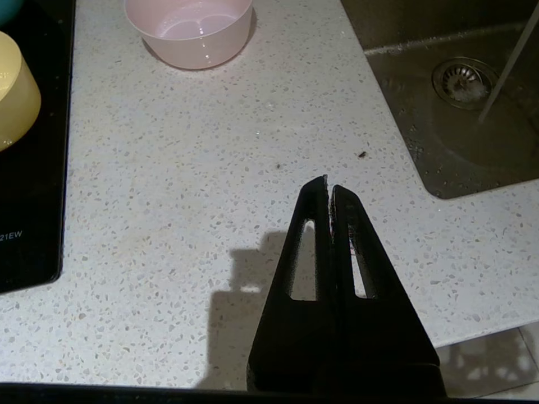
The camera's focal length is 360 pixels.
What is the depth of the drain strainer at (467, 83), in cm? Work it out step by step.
Physical span ≈ 10.0 cm
Edge pixels: (435, 67), (488, 94)
Span in pixels = √((488 − 435)² + (94 − 67)²) = 59 px
Depth = focal length × physical span ÷ span in pixels = 360 × 10.0 ÷ 59 = 61.0 cm
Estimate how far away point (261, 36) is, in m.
0.38
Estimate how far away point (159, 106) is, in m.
0.34
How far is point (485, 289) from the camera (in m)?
0.25
